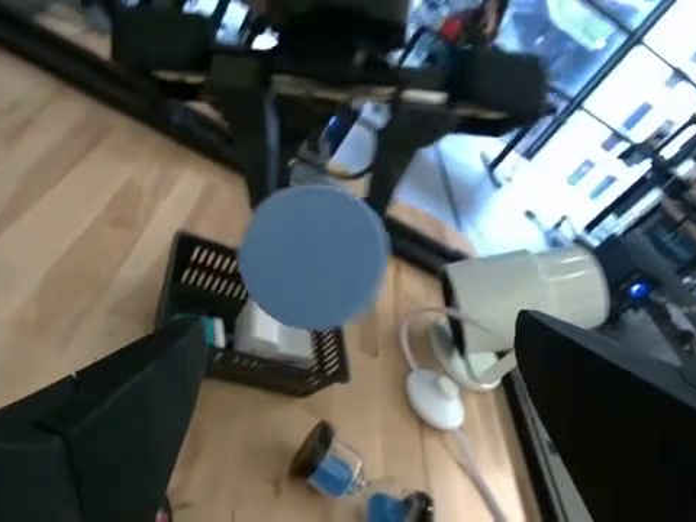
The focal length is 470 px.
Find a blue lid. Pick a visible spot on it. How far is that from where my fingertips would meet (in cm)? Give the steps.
Where the fingertips would meet: at (372, 338), depth: about 10.9 cm
Blue lid: at (315, 251), depth: about 13.7 cm
Forward = object depth - fingertip depth = 13.7 - 10.9 = 2.8 cm
Right of the fingertips: about -1.4 cm
Down from the fingertips: about -2.0 cm
Distance = sqrt(forward^2 + right^2 + down^2) = sqrt(2.8^2 + (-1.4)^2 + (-2.0)^2) = 3.7 cm
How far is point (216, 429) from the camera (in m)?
0.34
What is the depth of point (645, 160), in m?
3.61
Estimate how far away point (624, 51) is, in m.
3.96
